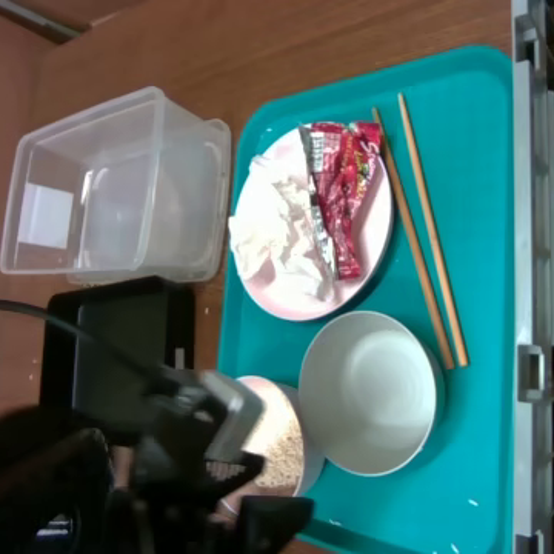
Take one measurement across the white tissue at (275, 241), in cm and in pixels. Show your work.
Real size ~ 13.3 cm
Opposite edges: (255, 159), (287, 287)
Size in the image = sqrt((287 - 255)**2 + (287 - 159)**2) = 132 px
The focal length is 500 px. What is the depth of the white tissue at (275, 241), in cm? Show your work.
Distance from the camera = focal length * real size / size in the image = 500 * 13.3 / 132 = 50.4 cm
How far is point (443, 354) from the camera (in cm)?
38.5
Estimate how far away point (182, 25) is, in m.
0.667
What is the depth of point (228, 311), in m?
0.518
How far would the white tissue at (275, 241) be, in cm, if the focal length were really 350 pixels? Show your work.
Distance from the camera = focal length * real size / size in the image = 350 * 13.3 / 132 = 35.3 cm
